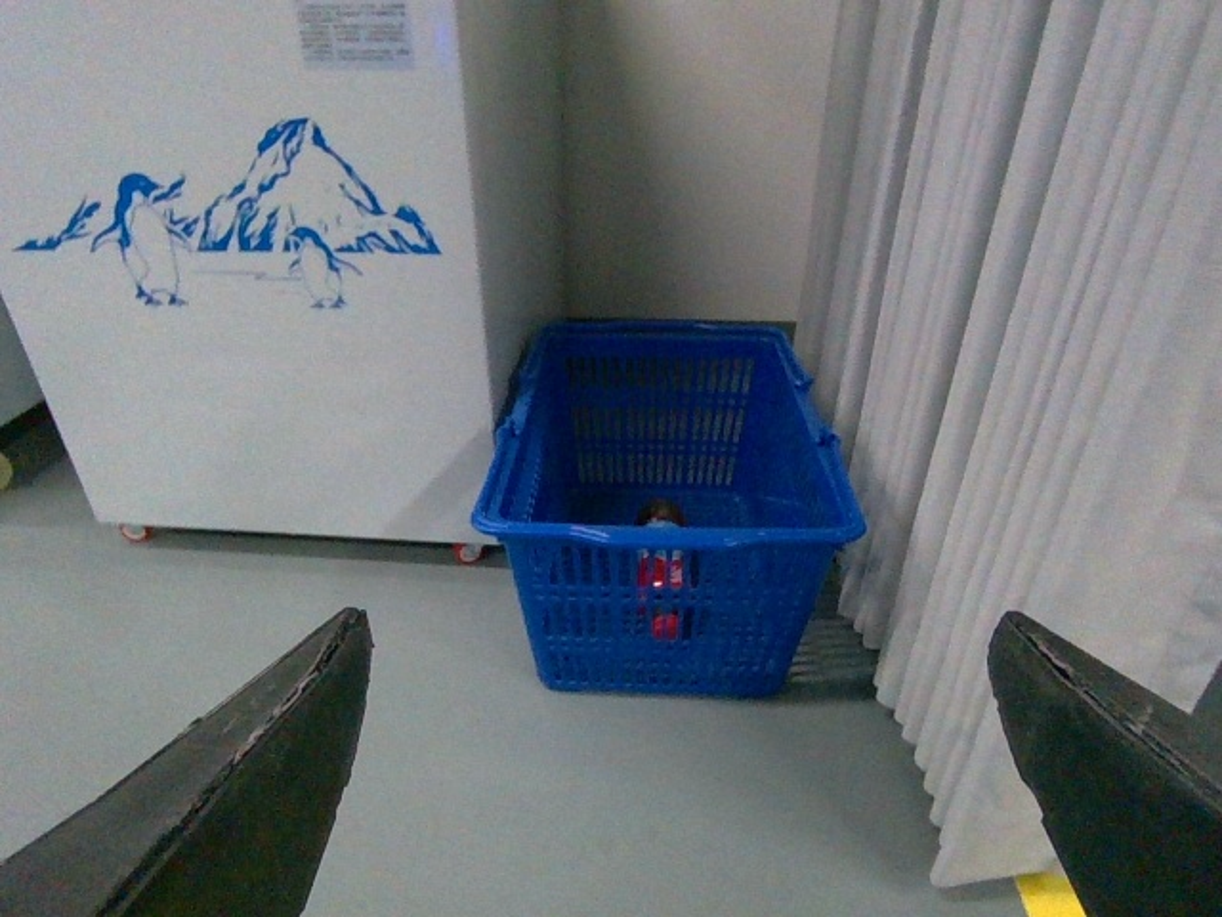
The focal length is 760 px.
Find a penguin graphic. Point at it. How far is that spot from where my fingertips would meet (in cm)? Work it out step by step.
Where the fingertips would meet: at (671, 638), depth ≈ 10.0 cm
Penguin graphic: at (146, 237), depth ≈ 73.7 cm
Ahead = object depth - fingertip depth = 73.7 - 10.0 = 63.7 cm
Right of the fingertips ≈ -46.4 cm
Down from the fingertips ≈ -24.7 cm
Distance = √(ahead² + right² + down²) = √(63.7² + (-46.4)² + (-24.7)²) = 82.6 cm
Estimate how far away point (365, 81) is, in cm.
66.2
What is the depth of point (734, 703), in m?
0.776
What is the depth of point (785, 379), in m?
0.890
